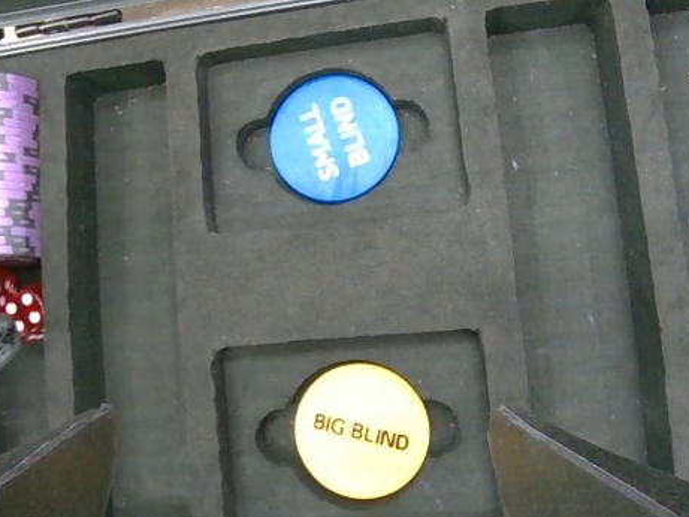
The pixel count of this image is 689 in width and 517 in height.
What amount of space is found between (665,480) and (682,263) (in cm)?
13.1

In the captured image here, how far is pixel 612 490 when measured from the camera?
9.1 cm

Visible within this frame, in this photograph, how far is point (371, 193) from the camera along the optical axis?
0.773ft

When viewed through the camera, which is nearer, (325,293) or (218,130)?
(325,293)

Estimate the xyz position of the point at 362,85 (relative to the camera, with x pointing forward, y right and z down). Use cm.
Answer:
(24.2, 0.6, -6.4)

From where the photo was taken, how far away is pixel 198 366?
223 millimetres

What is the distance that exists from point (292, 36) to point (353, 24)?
0.022 metres

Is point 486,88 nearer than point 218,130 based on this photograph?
Yes

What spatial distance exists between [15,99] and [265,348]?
130mm

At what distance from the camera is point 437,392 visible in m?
0.225

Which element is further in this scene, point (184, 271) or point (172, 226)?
point (172, 226)

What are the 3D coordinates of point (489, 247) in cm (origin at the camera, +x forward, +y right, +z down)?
(21.4, 4.7, -0.4)

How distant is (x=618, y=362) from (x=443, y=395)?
0.202 ft

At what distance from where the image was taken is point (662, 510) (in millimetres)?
81

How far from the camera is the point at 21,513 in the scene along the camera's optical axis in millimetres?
93

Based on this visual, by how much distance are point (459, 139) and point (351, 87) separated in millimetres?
45

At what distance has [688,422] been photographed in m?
0.204

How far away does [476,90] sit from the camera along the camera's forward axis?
22.0 cm

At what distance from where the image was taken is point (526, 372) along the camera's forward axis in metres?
0.210

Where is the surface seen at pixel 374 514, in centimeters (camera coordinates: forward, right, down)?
(22.4, 1.0, 8.8)

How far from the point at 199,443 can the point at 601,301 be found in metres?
0.148
